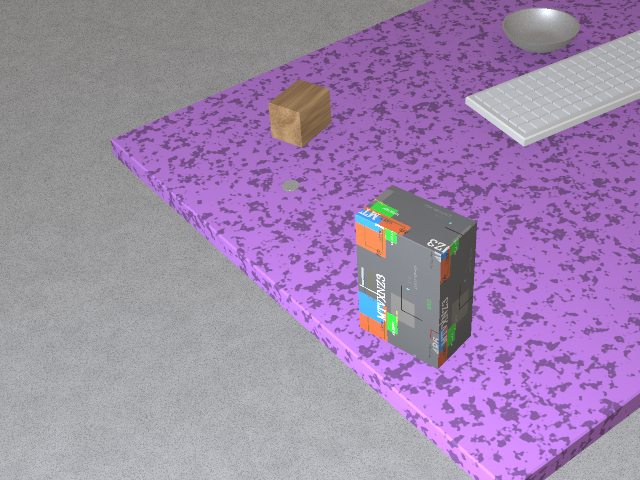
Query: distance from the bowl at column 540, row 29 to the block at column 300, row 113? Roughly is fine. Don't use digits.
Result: forty-six centimetres
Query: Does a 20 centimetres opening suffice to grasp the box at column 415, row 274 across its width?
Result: yes
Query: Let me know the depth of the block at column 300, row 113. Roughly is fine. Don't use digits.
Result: one hundred thirty-six centimetres
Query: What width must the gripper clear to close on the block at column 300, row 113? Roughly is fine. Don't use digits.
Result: ten centimetres
